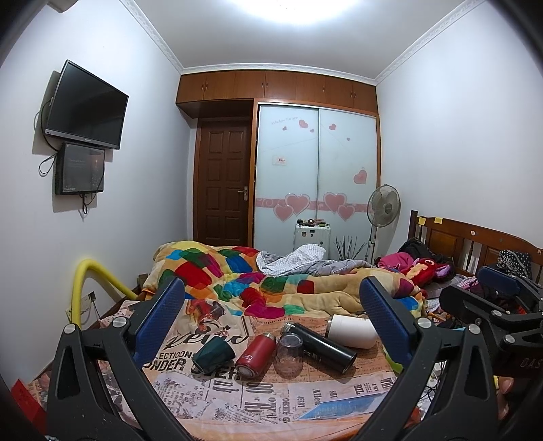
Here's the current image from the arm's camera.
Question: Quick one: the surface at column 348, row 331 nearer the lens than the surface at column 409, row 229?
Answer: Yep

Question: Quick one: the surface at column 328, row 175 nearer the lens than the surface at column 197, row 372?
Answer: Nope

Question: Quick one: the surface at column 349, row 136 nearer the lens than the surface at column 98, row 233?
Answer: Nope

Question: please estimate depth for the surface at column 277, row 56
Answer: That's 179cm.

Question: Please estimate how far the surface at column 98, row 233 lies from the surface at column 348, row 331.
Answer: Close to 151cm.

